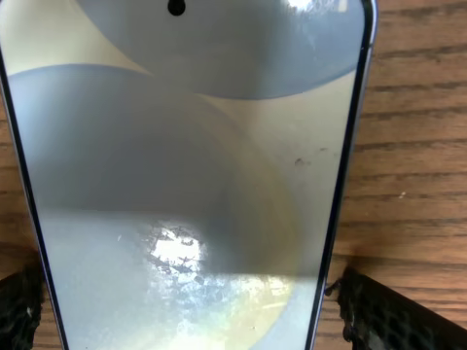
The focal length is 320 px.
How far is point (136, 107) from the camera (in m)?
0.067
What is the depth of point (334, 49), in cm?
6.1
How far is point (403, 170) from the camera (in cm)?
8.0
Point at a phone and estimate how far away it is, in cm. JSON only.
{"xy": [184, 100], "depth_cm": 6.6}
